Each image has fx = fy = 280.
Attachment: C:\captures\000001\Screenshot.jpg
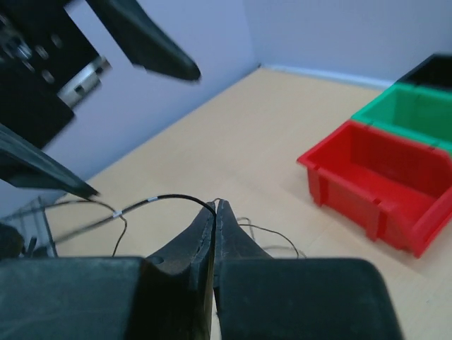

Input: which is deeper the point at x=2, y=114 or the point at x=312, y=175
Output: point at x=312, y=175
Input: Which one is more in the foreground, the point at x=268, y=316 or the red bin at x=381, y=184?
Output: point at x=268, y=316
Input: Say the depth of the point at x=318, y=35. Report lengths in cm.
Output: 67.6
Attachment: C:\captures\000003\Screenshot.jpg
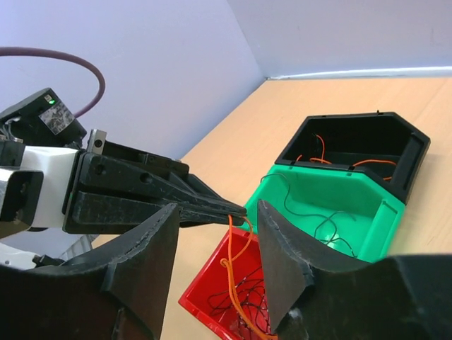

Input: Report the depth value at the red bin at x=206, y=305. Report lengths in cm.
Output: 34.9
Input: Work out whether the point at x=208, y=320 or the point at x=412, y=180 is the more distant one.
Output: point at x=412, y=180
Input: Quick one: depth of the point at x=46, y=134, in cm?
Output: 24.0
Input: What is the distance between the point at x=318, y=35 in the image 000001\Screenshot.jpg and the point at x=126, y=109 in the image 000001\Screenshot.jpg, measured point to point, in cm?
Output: 51.6
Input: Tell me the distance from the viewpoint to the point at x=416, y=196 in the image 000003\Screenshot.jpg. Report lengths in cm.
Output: 36.6
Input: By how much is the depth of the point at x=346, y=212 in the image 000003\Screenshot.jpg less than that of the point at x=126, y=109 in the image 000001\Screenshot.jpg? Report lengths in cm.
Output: 32.1
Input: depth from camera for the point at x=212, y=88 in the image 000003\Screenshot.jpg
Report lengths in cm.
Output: 86.0
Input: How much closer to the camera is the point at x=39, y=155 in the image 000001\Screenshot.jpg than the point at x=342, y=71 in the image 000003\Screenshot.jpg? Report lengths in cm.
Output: 56.5
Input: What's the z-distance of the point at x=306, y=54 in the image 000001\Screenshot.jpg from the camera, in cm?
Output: 74.3
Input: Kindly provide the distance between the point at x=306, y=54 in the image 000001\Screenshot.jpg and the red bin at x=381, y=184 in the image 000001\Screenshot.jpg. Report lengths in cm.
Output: 46.6
